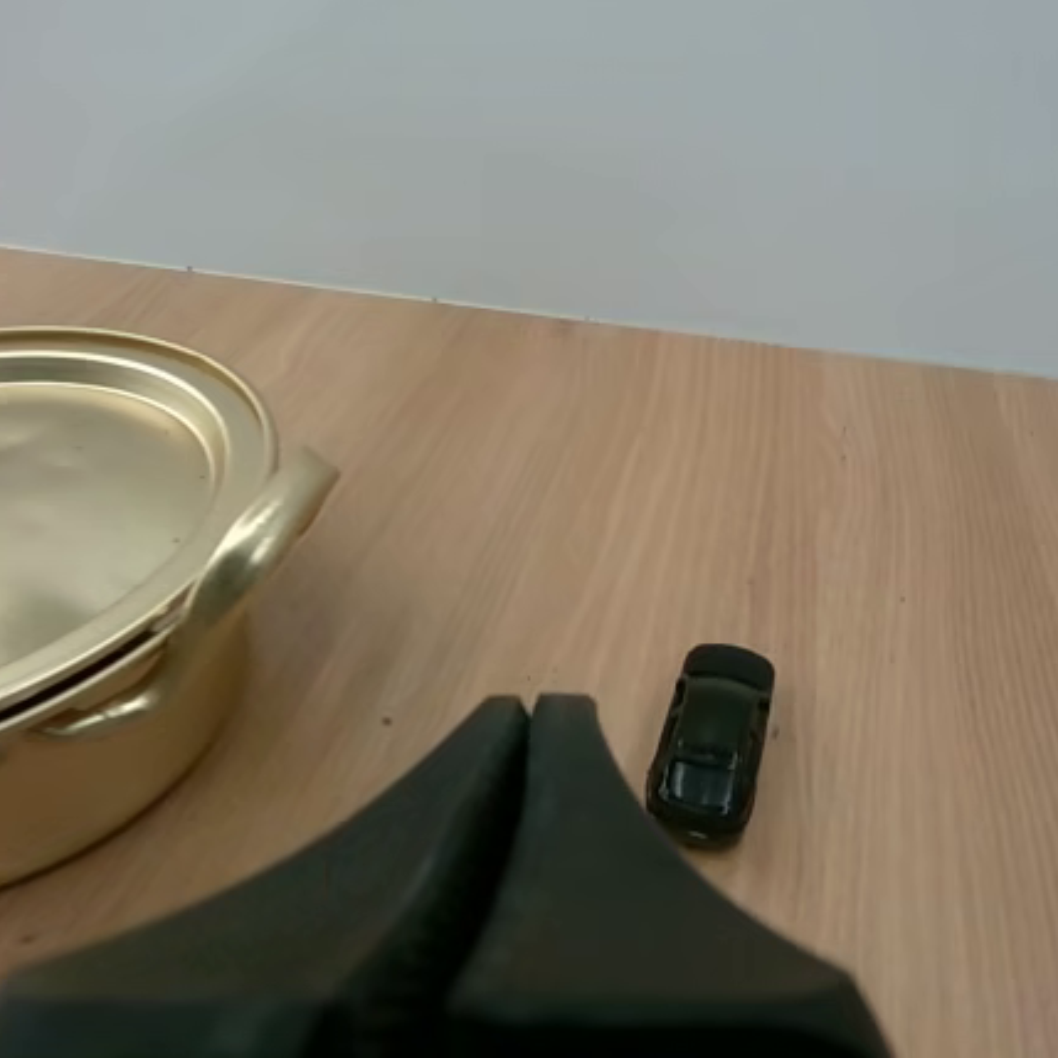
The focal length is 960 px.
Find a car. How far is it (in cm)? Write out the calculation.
Position in the image: (713, 775)
Opposite edges: (661, 732), (760, 756)
Size in the image = sqrt((760 - 661)**2 + (756 - 732)**2) = 102 px
True size ~ 2.6 cm
Depth = focal length * true size / size in the image = 960 * 2.6 / 102 = 24.5 cm
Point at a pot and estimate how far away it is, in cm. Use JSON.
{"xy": [35, 691], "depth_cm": 18.4}
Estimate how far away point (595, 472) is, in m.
0.382
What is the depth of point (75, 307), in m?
0.472
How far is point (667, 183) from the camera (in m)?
0.445
